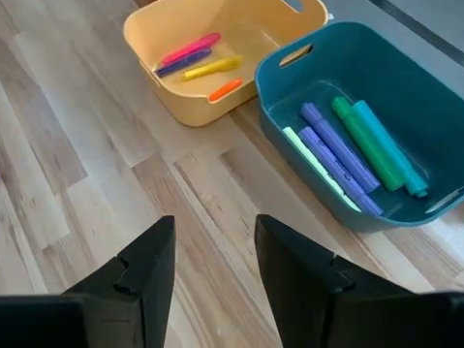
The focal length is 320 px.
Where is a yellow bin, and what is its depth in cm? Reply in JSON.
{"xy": [259, 24], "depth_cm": 43.1}
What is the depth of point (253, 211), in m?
0.33
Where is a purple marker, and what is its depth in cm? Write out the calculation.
Location: (364, 177)
Endpoints: (303, 104), (374, 189)
Span in pixels = √((374 - 303)² + (189 - 104)²) = 111 px
Real span ≈ 11.9 cm
Distance from the camera = focal length × real span / span in pixels = 320 × 11.9 / 111 = 34.3 cm
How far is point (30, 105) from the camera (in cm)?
40.9
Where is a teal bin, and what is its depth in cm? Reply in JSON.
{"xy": [354, 67], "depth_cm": 36.0}
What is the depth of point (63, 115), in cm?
39.8
